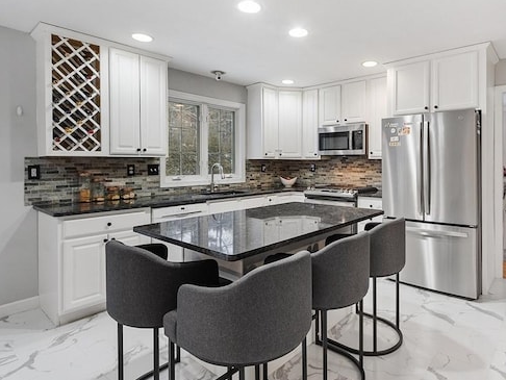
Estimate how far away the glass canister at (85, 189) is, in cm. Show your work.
Opposite edges: (84, 172), (84, 202)
True size ≈ 28.1 cm
Size in the image = 202 - 172 = 30 px
Focal length ≈ 330 px
Depth = focal length · true size / size in the image = 330 · 28.1 / 30 = 309.1 cm
